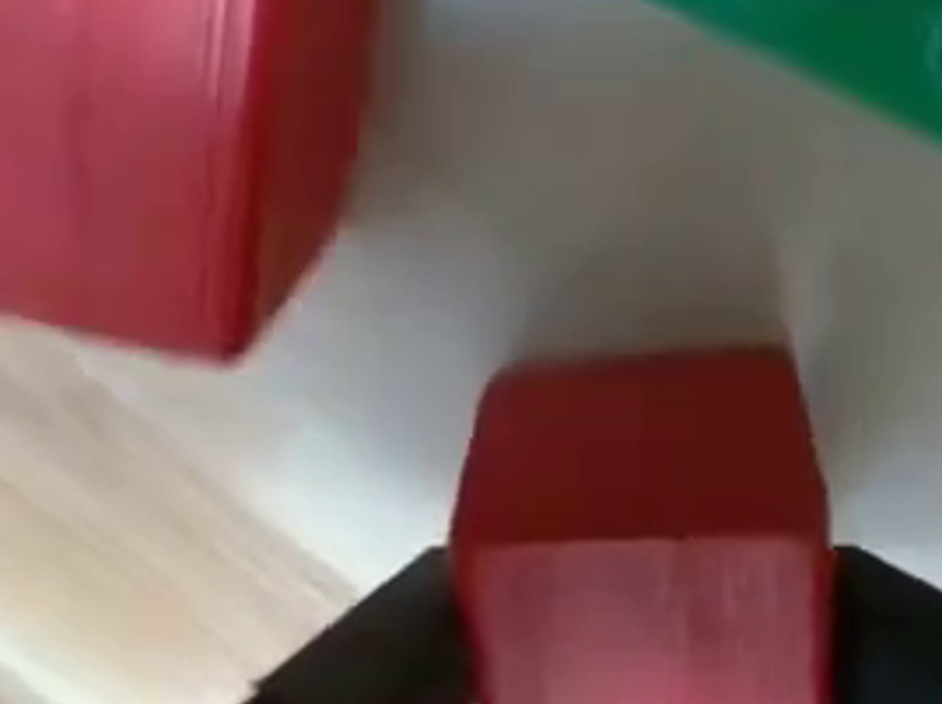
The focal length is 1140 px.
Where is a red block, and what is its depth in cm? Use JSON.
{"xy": [646, 502], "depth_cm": 9.1}
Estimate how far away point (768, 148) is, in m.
0.10
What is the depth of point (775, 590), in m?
0.09
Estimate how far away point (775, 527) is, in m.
0.09
